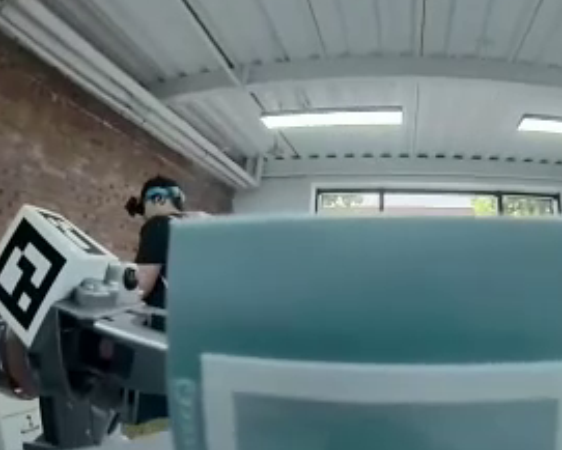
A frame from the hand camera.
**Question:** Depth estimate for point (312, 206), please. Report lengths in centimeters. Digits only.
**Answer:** 438.1

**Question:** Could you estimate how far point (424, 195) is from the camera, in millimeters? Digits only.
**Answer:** 3925

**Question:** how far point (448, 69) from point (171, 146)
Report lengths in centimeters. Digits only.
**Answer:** 266.0

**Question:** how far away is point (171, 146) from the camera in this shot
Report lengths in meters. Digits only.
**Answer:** 3.335

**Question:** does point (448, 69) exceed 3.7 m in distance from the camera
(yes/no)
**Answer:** No

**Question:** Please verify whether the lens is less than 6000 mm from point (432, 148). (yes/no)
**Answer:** Yes

